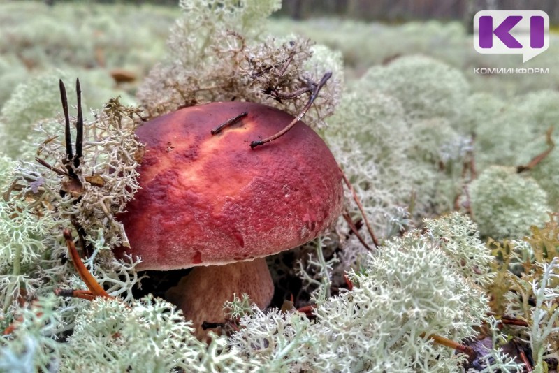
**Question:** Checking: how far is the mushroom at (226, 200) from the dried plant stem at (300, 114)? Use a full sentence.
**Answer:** A straight line from the mushroom at (226, 200) to the dried plant stem at (300, 114) would be 2.1 in long.

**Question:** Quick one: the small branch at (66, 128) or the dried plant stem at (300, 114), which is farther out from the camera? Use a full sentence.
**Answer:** Of the dried plant stem at (300, 114) and the small branch at (66, 128), the more distant from the viewpoint is the dried plant stem.

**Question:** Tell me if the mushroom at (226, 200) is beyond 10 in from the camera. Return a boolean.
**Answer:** false

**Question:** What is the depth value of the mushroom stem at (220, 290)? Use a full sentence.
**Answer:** The range from the camera to the mushroom stem at (220, 290) is 9.1 in.

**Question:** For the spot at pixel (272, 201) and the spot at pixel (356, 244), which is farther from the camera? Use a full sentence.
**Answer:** Looking at the spot at pixel (272, 201) and the spot at pixel (356, 244), the one further back is the spot at pixel (356, 244).

